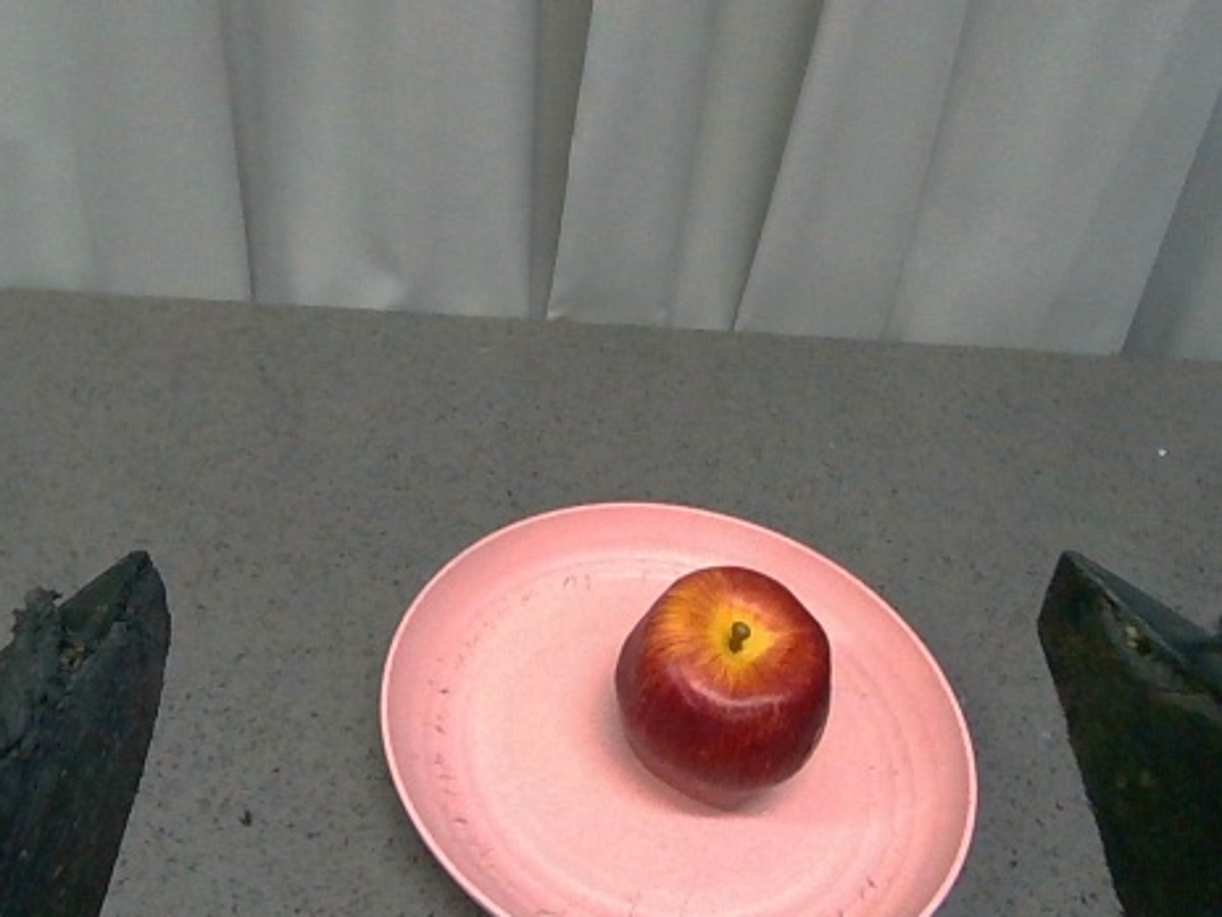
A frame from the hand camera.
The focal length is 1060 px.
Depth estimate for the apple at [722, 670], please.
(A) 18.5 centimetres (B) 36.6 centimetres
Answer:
(B) 36.6 centimetres
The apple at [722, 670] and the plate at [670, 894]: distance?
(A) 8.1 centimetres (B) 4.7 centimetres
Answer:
(A) 8.1 centimetres
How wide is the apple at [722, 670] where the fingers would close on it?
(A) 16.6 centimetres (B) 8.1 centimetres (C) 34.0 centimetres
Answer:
(B) 8.1 centimetres
